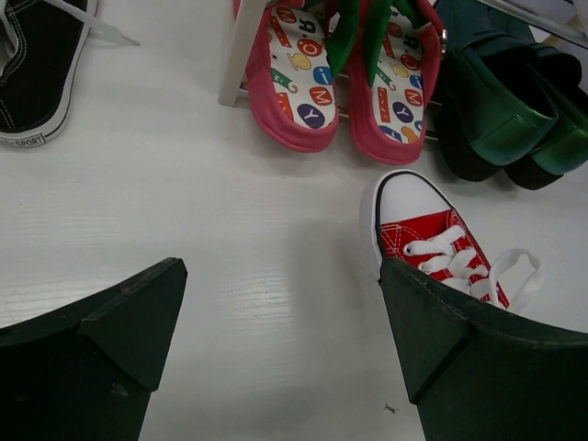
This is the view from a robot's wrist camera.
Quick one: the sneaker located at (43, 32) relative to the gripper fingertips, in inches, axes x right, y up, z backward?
-7.7, 6.7, -5.2
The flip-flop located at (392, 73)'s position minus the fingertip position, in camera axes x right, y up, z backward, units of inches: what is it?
4.3, 7.2, -9.4
